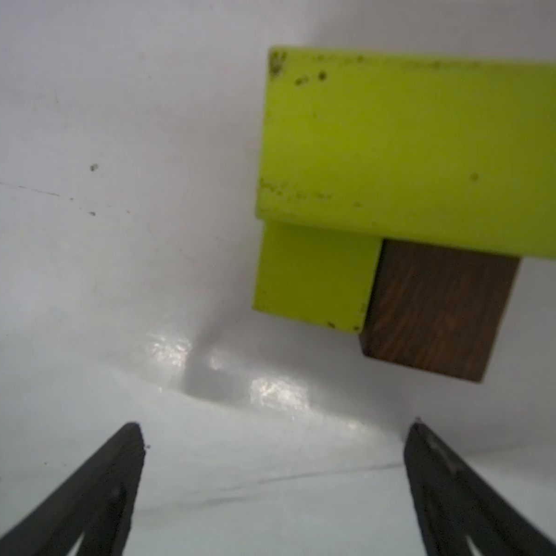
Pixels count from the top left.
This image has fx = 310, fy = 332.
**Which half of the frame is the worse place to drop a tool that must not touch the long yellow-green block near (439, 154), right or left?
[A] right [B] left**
A

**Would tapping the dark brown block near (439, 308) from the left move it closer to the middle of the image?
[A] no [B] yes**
A

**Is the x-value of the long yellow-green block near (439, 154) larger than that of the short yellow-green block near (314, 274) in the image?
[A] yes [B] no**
A

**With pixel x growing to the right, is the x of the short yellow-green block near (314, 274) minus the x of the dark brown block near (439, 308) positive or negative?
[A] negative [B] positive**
A

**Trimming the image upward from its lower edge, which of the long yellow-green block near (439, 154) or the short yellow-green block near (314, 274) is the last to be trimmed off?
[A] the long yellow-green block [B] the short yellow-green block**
A

